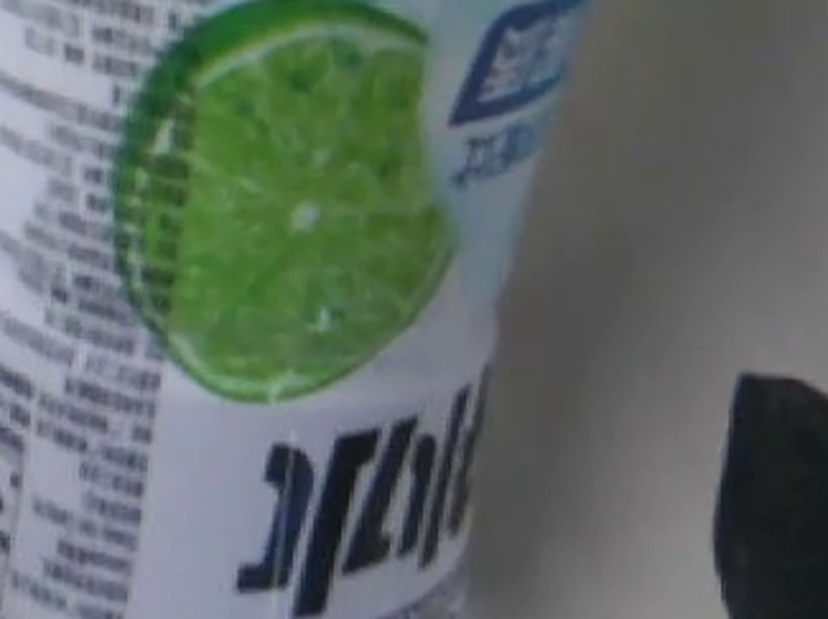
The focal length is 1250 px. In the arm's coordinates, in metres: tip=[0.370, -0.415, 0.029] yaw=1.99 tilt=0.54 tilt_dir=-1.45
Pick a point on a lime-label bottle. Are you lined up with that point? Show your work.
Lime-label bottle: at (304, 207)
Where the gripper would land: (313, 460)
Offset right in the image ≈ 0.005 m
Offset up in the image ≈ 0.028 m
Image right, in the arm's axes = (cos(yaw), sin(yaw)) = (cos(1.99), sin(1.99)) = (-0.407, 0.913)
Image up, in the arm's axes = (-sin(yaw), cos(yaw)) = (-0.913, -0.407)
Move = offset right × image right + offset up × image up = 0.005 × (-0.407, 0.913) + 0.028 × (-0.913, -0.407) = (-0.028, -0.007) m
Target = tip + move = (0.370, -0.415) + (-0.028, -0.007) = (0.342, -0.422) m
Distance to move = √((-0.028)² + (-0.007)²) = 0.029 m
Lined up (within 0.02 m)? 0.029 ≥ 0.02, so no
